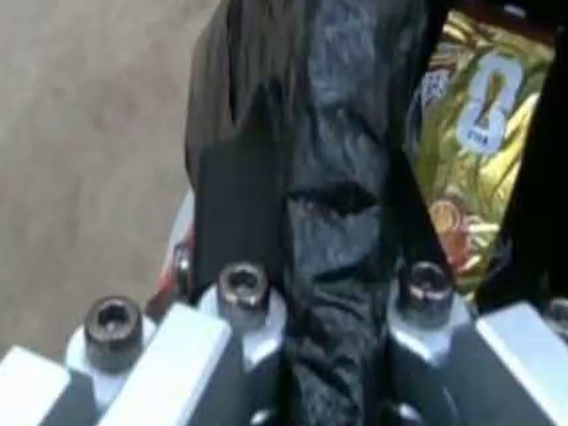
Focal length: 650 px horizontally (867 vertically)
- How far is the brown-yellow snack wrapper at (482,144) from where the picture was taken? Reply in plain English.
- From the lens, the brown-yellow snack wrapper at (482,144) is about 25.9 centimetres away.
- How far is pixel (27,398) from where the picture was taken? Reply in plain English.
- From the lens, pixel (27,398) is about 7.9 centimetres away.
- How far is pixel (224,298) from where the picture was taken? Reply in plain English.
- From the lens, pixel (224,298) is about 9.7 centimetres away.
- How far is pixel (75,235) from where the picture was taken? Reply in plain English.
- From the lens, pixel (75,235) is about 45.7 centimetres away.
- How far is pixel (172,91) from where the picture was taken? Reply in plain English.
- From the lens, pixel (172,91) is about 51.8 centimetres away.
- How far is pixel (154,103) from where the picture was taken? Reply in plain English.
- From the lens, pixel (154,103) is about 51.1 centimetres away.
